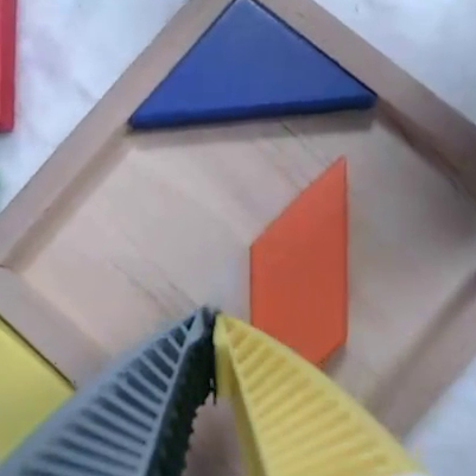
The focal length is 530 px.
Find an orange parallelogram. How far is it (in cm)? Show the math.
Position in the image: (300, 260)
Opposite edges: (251, 261), (347, 261)
Span in pixels = 347 − 251 = 96 px
Real span ≈ 2.7 cm
Distance from the camera = focal length × real span / span in pixels = 530 × 2.7 / 96 = 14.9 cm
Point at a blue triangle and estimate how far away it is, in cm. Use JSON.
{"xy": [251, 65], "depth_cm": 14.9}
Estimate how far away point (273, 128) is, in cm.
15.5
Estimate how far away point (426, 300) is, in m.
0.148
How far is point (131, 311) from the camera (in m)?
0.153
